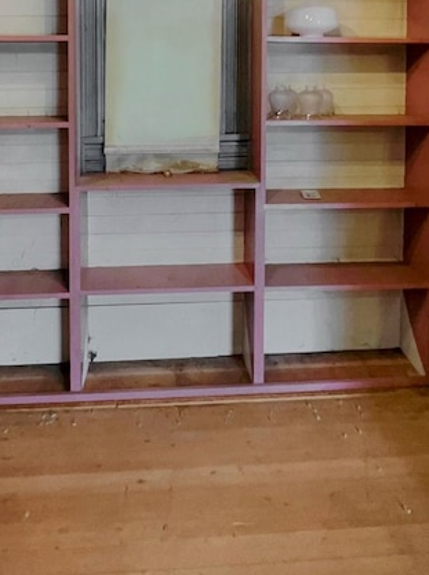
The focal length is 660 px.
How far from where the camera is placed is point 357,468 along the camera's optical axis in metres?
2.31

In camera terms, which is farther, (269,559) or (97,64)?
(97,64)

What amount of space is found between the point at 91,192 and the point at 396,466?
1517 millimetres

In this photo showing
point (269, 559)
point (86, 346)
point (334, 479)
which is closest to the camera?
point (269, 559)

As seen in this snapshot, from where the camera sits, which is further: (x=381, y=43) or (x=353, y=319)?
(x=353, y=319)

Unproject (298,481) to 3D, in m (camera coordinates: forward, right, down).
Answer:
(2.23, 0.26, 0.60)

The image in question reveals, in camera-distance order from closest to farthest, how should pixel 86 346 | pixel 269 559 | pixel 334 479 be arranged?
pixel 269 559, pixel 334 479, pixel 86 346

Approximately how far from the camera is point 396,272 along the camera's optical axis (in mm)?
2833

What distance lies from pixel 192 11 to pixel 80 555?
192cm

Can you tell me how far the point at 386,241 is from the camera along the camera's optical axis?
2980mm

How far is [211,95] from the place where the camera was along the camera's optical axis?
258 cm

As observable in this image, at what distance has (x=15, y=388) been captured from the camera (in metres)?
2.69

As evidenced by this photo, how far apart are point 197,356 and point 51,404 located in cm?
69

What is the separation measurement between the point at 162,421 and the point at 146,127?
1136 millimetres

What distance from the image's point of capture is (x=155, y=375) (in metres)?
2.86

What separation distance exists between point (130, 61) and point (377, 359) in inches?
65.3

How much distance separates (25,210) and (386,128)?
1.58 meters

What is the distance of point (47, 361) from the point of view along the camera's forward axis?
2.90 meters

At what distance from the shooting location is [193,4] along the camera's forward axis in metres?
2.48

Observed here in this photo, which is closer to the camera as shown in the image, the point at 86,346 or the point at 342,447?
the point at 342,447

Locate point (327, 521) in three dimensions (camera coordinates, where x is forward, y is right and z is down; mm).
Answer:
(2055, 320, 658)

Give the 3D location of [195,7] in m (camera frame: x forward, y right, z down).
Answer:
(2.49, -0.08, -1.12)

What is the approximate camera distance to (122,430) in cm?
249
